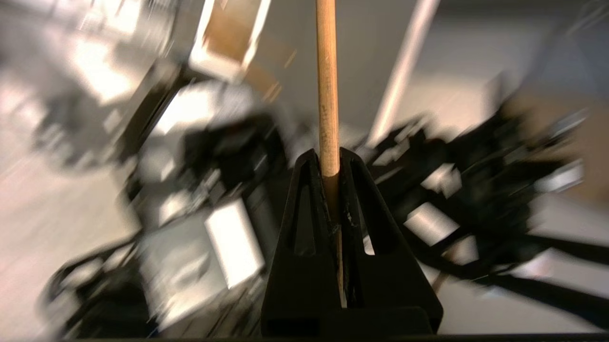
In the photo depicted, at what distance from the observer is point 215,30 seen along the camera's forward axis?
0.409m

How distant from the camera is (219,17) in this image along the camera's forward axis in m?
0.405
